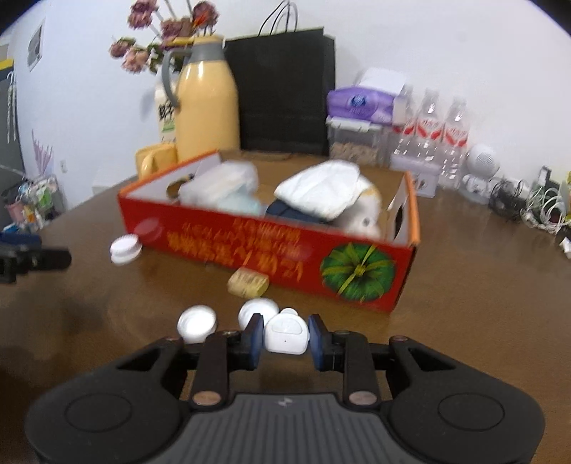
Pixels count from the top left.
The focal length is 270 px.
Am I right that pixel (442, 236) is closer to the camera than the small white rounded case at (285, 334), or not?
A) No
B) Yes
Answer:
A)
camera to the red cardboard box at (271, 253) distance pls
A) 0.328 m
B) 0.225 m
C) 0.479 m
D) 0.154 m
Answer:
B)
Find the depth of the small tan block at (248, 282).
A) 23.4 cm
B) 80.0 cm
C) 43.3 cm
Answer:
A)
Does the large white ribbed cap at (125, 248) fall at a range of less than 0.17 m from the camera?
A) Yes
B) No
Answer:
B)
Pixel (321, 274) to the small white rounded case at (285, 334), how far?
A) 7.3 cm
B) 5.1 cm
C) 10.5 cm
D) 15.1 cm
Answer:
C)
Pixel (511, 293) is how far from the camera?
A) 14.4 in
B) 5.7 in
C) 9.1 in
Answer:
C)
